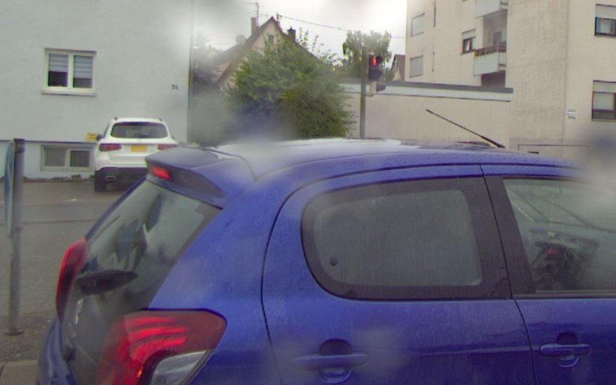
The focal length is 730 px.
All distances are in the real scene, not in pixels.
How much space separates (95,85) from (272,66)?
222 inches

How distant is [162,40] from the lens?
2086 cm

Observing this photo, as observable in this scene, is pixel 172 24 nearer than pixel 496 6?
Yes

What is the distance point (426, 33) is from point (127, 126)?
3391 cm

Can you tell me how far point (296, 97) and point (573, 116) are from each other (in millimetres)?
16033

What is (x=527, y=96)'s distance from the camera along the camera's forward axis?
30.6m

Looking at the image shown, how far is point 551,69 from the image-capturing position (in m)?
28.8

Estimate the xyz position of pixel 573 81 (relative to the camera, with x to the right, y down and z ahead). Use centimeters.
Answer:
(1075, -430, 2820)

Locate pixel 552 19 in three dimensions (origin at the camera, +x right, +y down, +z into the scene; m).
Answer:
(10.07, -6.81, 28.59)

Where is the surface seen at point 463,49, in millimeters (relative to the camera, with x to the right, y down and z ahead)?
(8131, -7141, 36876)

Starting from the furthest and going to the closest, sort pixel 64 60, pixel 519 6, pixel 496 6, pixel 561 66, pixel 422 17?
1. pixel 422 17
2. pixel 496 6
3. pixel 519 6
4. pixel 561 66
5. pixel 64 60

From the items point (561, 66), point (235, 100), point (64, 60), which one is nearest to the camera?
point (235, 100)

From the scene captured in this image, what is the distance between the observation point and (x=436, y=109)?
65.2 feet

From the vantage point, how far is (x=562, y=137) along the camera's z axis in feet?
92.7

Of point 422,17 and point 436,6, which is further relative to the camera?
point 422,17

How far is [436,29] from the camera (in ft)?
132

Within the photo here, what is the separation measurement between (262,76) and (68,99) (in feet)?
19.4

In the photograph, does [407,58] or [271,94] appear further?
[407,58]

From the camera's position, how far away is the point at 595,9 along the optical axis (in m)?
28.2

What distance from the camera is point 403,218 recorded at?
2999 mm

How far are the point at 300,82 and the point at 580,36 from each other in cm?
1619

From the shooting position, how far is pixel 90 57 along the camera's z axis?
812 inches

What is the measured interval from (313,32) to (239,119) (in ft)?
9.97
